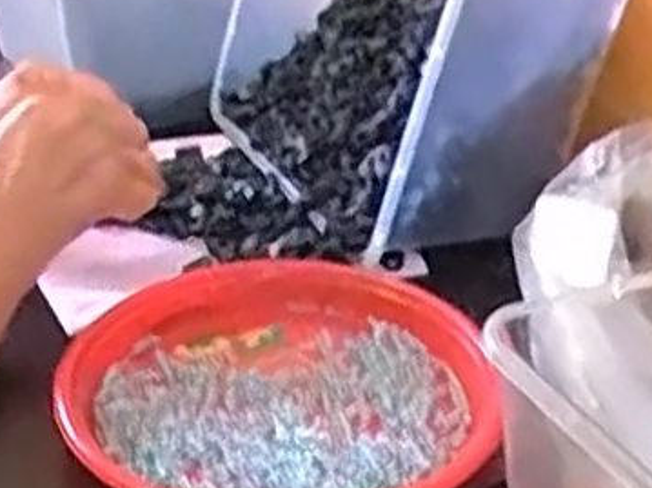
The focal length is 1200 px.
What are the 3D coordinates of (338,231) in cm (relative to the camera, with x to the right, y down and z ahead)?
(0.8, -0.8, 80.6)

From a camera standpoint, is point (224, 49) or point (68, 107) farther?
point (224, 49)

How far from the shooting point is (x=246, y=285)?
2.437 feet

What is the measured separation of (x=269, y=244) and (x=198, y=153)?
0.175 metres

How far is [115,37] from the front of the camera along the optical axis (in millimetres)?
965

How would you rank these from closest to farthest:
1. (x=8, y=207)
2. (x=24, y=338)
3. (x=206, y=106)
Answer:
(x=8, y=207) → (x=24, y=338) → (x=206, y=106)

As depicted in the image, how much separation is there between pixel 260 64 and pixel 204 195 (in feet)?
0.624

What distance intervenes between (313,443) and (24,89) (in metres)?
0.318

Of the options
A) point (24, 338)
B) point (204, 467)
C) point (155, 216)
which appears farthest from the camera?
point (155, 216)

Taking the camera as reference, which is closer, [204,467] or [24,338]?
[204,467]

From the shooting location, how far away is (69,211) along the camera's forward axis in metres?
0.731

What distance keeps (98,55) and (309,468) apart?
480mm

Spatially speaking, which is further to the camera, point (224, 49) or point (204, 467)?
point (224, 49)

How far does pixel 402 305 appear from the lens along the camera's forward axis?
2.496 ft

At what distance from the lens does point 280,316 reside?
29.50 inches

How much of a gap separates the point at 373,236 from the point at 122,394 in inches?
7.96

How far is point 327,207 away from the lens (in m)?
0.831

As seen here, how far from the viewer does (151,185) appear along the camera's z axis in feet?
2.519

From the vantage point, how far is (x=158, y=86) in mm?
1006

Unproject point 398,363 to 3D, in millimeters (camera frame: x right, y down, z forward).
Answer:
(42, 70, 703)

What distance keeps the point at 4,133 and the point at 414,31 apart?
335 millimetres

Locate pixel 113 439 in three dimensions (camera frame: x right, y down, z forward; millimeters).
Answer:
(-112, 104, 628)

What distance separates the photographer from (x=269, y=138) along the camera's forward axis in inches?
36.88
